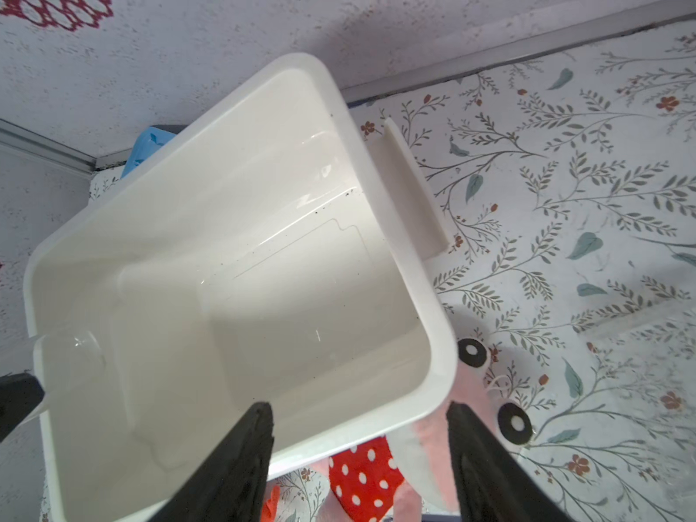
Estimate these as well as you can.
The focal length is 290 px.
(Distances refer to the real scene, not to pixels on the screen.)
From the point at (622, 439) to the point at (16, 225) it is 946 mm.
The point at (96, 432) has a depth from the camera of 271 mm.
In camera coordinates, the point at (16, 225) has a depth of 579 mm.
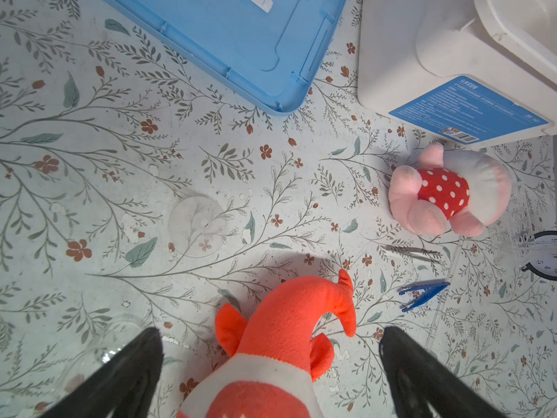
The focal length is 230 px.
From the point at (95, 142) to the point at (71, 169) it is 31 mm.
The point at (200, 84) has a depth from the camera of 263 mm.
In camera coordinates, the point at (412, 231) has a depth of 318 mm.
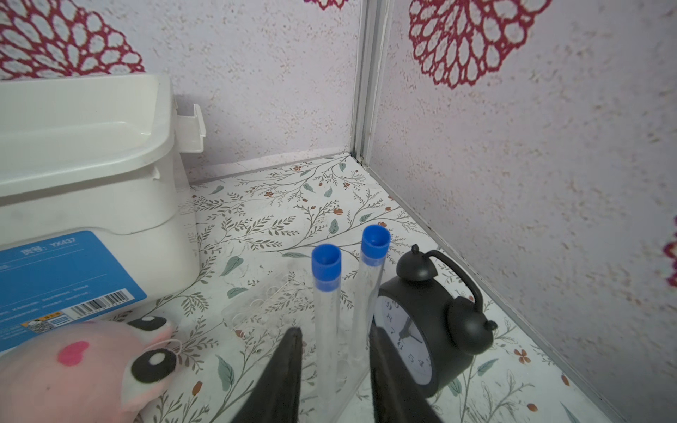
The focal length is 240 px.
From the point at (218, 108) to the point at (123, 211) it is 297 mm.
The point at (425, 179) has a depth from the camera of 434 mm.
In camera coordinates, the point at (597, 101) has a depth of 217 mm.
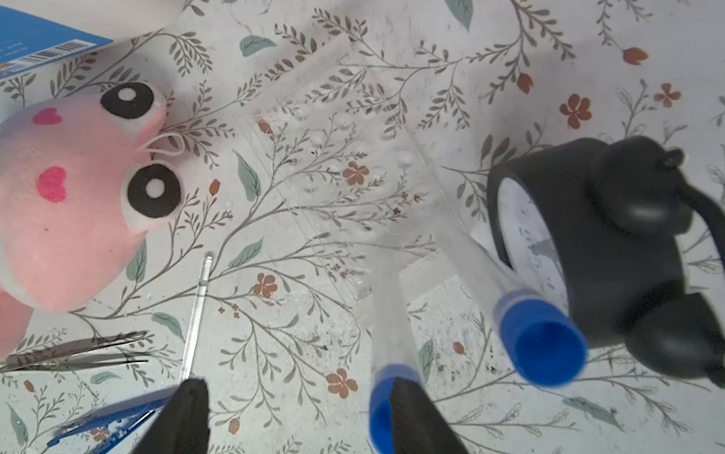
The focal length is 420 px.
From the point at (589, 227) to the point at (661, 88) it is 125 mm.
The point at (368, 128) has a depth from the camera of 253 mm.
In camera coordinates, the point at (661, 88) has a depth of 247 mm.
